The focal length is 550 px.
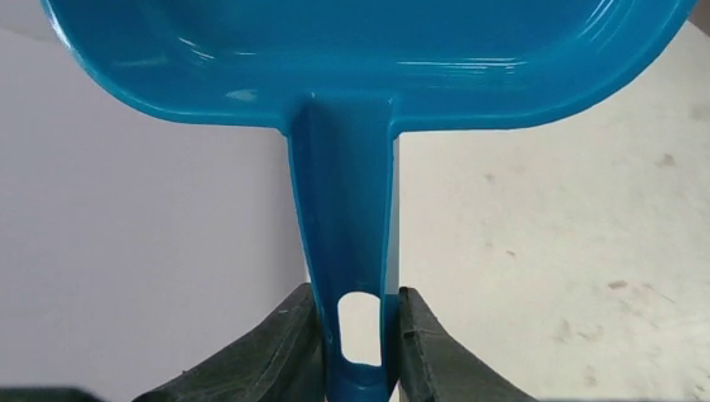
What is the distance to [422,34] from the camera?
0.373ft

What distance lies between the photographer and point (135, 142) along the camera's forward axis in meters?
0.680

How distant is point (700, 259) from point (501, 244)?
16.2 cm

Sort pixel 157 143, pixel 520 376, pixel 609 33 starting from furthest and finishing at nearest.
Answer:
1. pixel 157 143
2. pixel 520 376
3. pixel 609 33

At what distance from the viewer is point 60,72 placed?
2.150 feet

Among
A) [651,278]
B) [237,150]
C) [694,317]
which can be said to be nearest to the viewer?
[694,317]

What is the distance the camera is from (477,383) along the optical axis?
0.244 feet

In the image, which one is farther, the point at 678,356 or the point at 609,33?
the point at 678,356

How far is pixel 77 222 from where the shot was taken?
599 mm

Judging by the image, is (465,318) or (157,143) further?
(157,143)

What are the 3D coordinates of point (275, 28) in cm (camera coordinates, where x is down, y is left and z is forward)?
(-3.6, 1.6, 11.8)

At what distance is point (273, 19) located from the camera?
11.7cm

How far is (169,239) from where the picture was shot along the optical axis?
65.7 cm

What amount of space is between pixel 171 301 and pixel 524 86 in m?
0.592

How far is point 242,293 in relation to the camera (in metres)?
0.689

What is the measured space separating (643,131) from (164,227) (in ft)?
1.699

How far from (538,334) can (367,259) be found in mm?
351

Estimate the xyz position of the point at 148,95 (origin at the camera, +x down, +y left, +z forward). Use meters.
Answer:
(-0.020, 0.039, 0.109)

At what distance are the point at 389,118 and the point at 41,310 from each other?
553 millimetres

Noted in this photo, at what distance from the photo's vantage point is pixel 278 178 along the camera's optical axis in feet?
2.631

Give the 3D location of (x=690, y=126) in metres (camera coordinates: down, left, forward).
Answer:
(-0.051, -0.229, 0.365)

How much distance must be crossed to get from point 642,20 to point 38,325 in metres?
0.587
